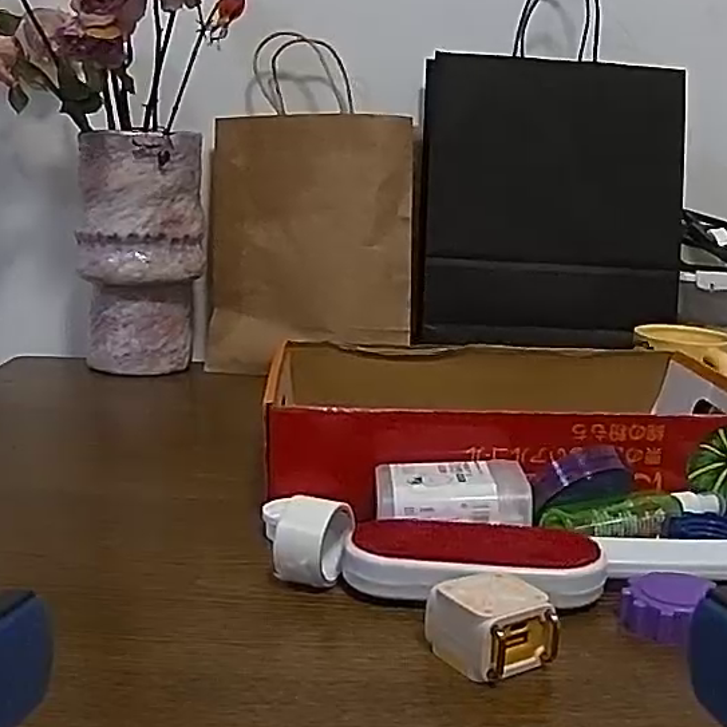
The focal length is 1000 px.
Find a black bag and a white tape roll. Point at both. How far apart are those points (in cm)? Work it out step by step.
Black bag: at (553, 168), depth ≈ 94.0 cm
White tape roll: at (308, 530), depth ≈ 48.3 cm
Offset across the image ≈ 33.4 cm
Depth offset = 94.0 - 48.3 = 45.7 cm
Distance = sqrt(offset across the image^2 + depth offset^2) = sqrt(33.4^2 + 45.7^2) = 56.6 cm
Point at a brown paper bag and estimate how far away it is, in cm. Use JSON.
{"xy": [308, 197], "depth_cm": 99.3}
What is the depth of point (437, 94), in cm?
93.5
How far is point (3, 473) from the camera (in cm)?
65.4
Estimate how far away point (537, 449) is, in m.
0.591
